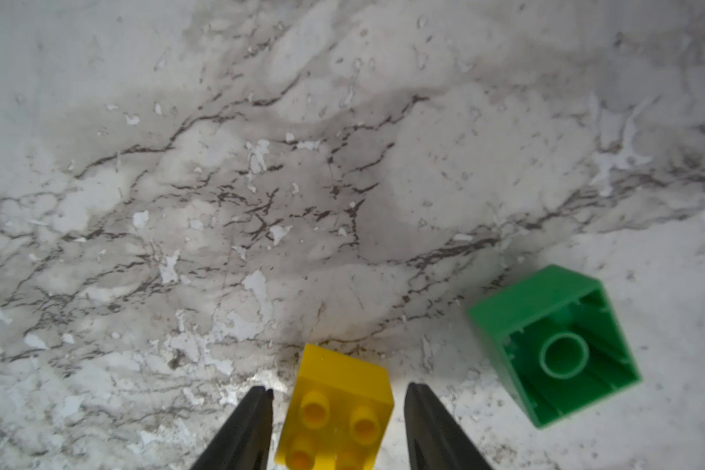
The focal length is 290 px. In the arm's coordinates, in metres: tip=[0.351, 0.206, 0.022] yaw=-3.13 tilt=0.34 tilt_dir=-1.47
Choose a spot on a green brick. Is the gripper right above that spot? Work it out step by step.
Green brick: pixel (553, 347)
Where the gripper would land: (333, 405)
Error right in the picture ≈ 0.067 m
Error up in the picture ≈ 0.021 m
Picture right, in the arm's axes = (cos(yaw), sin(yaw)) = (cos(-3.13), sin(-3.13)) = (-1.000, -0.012)
Picture up, in the arm's axes = (-sin(yaw), cos(yaw)) = (0.012, -1.000)
Move = error right × picture right + error up × picture up = 0.067 × (-1.000, -0.012) + 0.021 × (0.012, -1.000) = (-0.067, -0.022) m
New position = tip + move = (0.351, 0.206) + (-0.067, -0.022) = (0.284, 0.184) m
Length of the move = √((-0.067)² + (-0.022)²) = 0.071 m
Lined up (within 0.02 m)? 0.071 ≥ 0.02, so no
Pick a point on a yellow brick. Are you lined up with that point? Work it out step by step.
Yellow brick: pixel (335, 427)
Where the gripper would land: (333, 405)
Error right in the picture ≈ 0.001 m
Error up in the picture ≈ -0.004 m
Picture right, in the arm's axes = (cos(yaw), sin(yaw)) = (cos(-3.13), sin(-3.13)) = (-1.000, -0.012)
Picture up, in the arm's axes = (-sin(yaw), cos(yaw)) = (0.012, -1.000)
Move = error right × picture right + error up × picture up = 0.001 × (-1.000, -0.012) + (-0.004) × (0.012, -1.000) = (-0.001, 0.004) m
New position = tip + move = (0.351, 0.206) + (-0.001, 0.004) = (0.350, 0.210) m
Length of the move = √((-0.001)² + 0.004²) = 0.004 m
Lined up (within 0.02 m)? 0.004 < 0.02, so yes
